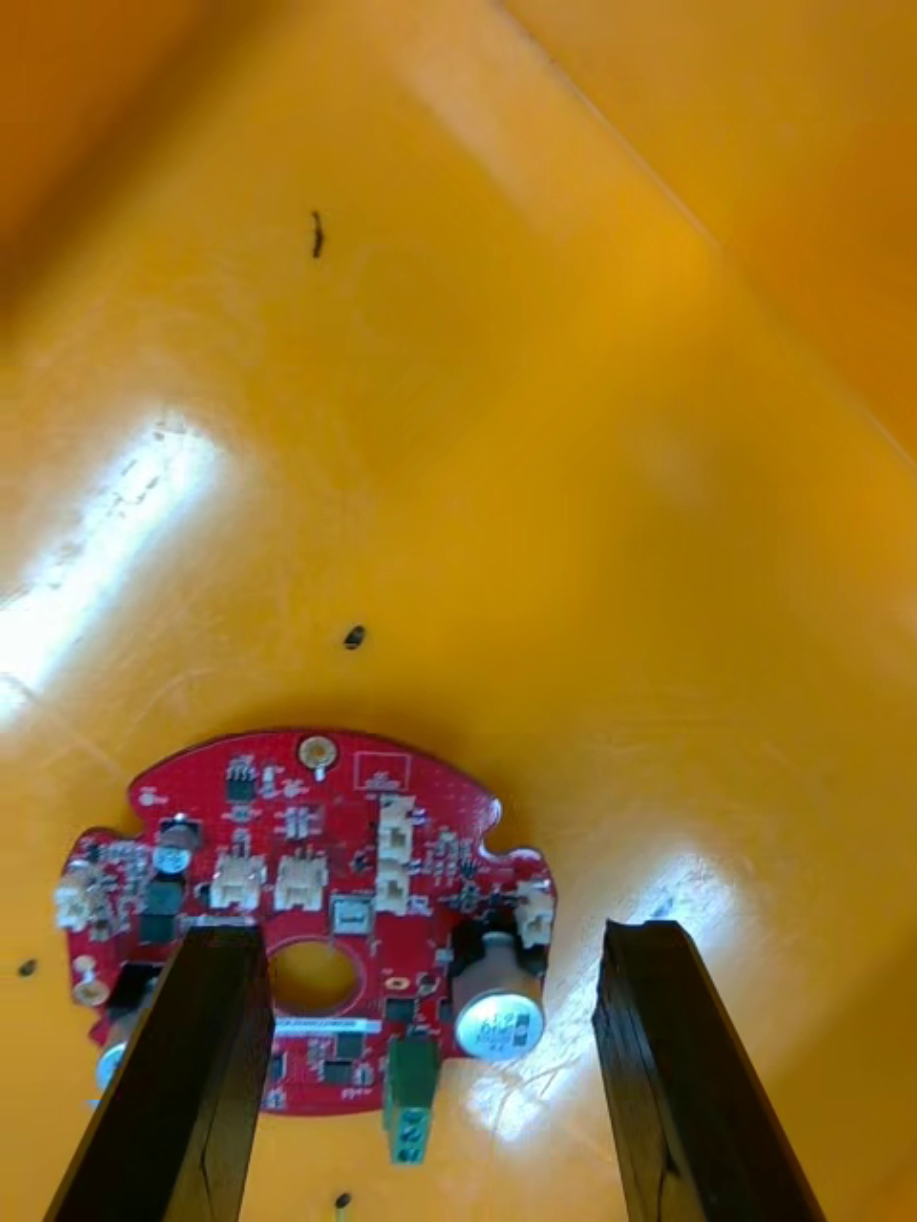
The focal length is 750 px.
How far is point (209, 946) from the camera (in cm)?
9.6
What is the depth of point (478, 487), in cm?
13.9
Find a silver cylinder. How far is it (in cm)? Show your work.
Location: (495, 1007)
Opposite edges: (453, 999), (540, 993)
Apparent span = sqrt((540 - 453)^2 + (999 - 993)^2) = 87 px
Actual span ≈ 1.5 cm
Distance from the camera = focal length * actual span / apparent span = 750 * 1.5 / 87 = 12.9 cm
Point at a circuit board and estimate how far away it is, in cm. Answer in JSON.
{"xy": [381, 854], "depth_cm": 13.5}
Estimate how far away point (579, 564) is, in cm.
14.3
